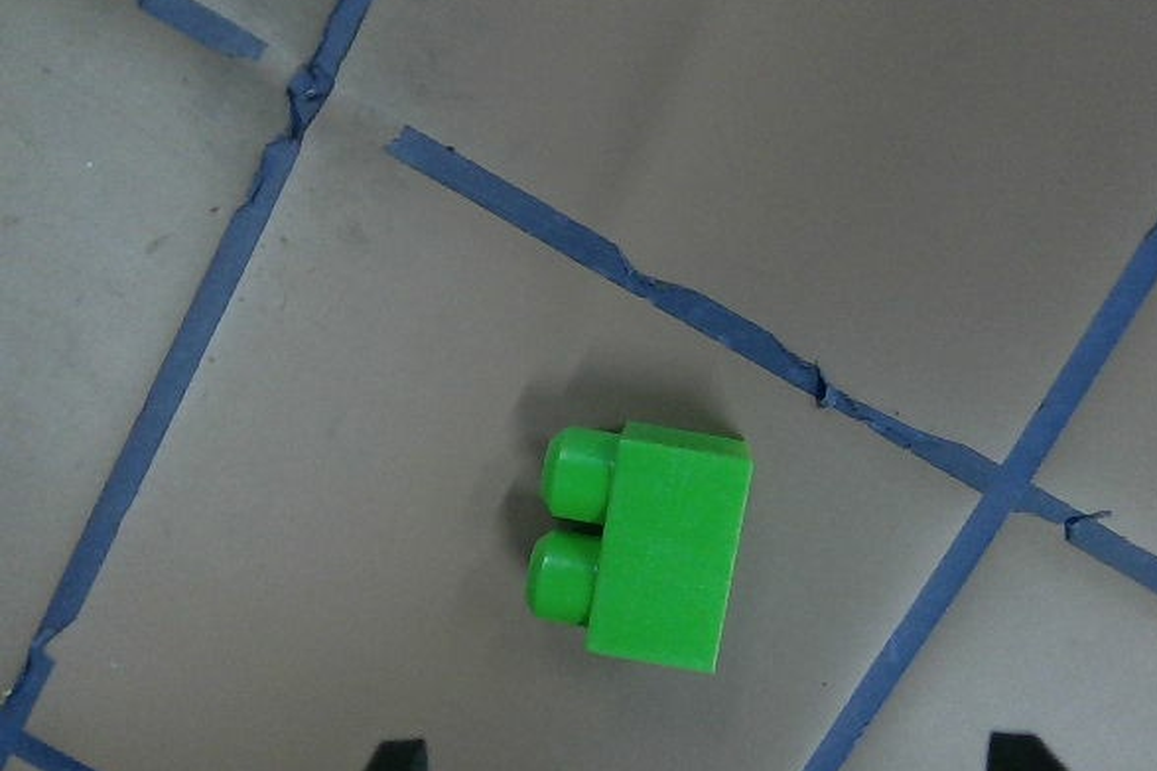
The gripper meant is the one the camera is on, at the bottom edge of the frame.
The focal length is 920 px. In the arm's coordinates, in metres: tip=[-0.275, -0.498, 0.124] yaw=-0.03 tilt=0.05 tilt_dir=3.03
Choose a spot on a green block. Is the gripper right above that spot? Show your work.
Green block: pixel (645, 584)
Spot straight below the gripper: (694, 599)
Offset right in the picture ≈ -0.013 m
Offset up in the picture ≈ 0.004 m
Picture right, in the arm's axes = (cos(yaw), sin(yaw)) = (cos(-0.03), sin(-0.03)) = (1.000, -0.030)
Picture up, in the arm's axes = (-sin(yaw), cos(yaw)) = (0.030, 1.000)
Move = offset right × picture right + offset up × picture up = -0.013 × (1.000, -0.030) + 0.004 × (0.030, 1.000) = (-0.013, 0.004) m
Target = tip + move = (-0.275, -0.498) + (-0.013, 0.004) = (-0.288, -0.494) m
Length of the move = √((-0.013)² + 0.004²) = 0.014 m
Lined up (within 0.02 m)? 0.014 < 0.02, so yes
